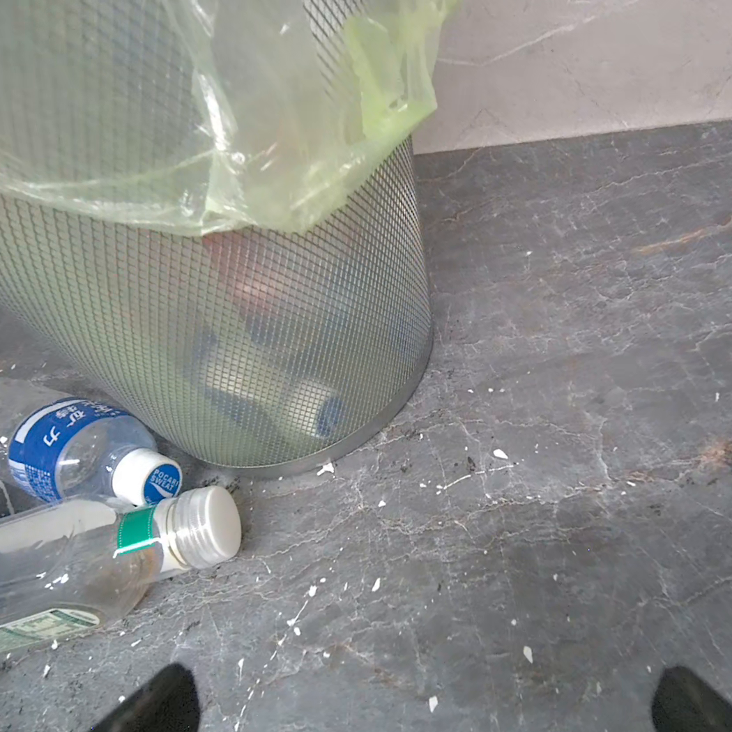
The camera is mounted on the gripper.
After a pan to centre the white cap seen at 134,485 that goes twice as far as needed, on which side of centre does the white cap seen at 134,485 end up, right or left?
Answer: Right
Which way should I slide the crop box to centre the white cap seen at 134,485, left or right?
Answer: Left
